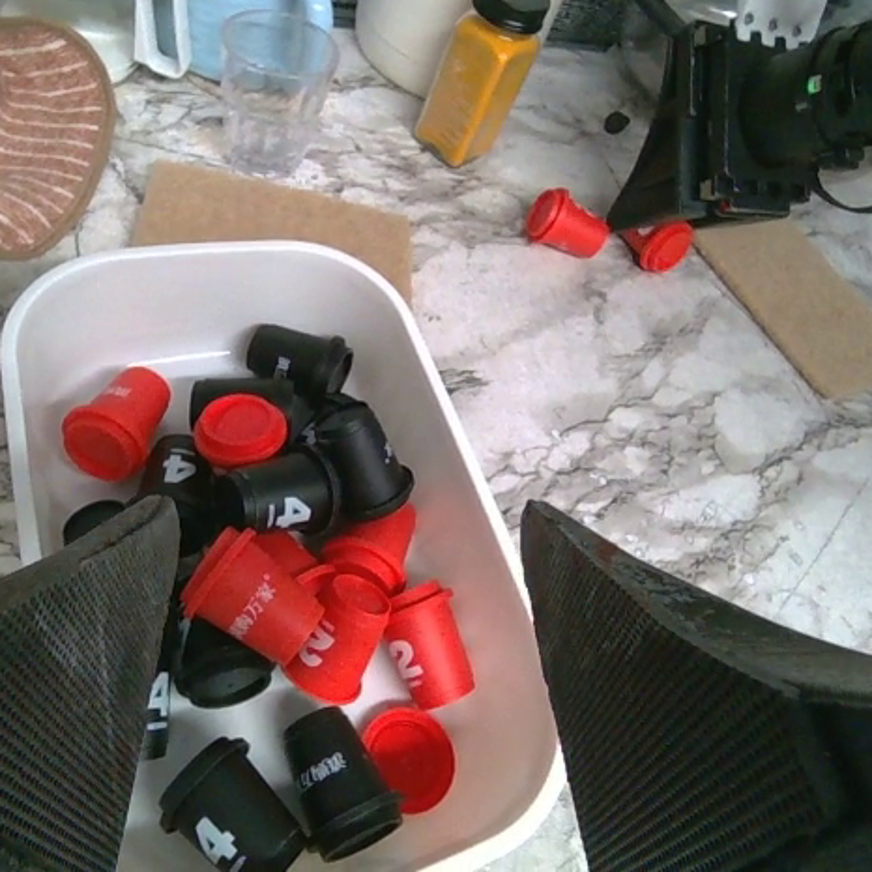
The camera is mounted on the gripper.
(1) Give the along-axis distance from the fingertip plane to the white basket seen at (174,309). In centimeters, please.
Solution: 16.4 cm
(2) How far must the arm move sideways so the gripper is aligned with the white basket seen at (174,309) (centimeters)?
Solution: Left: 7.3 cm
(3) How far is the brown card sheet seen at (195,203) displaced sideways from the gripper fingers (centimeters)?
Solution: Left: 8.0 cm
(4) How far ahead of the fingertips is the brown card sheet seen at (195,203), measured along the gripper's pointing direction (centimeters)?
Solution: 26.2 cm
